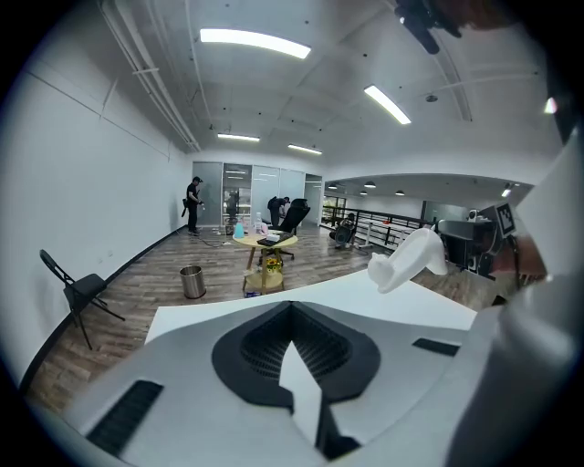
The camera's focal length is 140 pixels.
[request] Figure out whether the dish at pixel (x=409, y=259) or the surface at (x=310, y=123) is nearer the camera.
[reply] the dish at pixel (x=409, y=259)
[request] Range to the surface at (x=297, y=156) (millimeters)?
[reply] 5235 millimeters
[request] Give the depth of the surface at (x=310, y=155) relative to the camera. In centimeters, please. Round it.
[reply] 540 centimeters
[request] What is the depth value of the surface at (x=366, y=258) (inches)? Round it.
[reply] 111 inches
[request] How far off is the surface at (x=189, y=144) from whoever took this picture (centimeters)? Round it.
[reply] 321 centimeters
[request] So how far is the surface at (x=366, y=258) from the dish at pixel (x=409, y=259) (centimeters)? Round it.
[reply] 302 centimeters
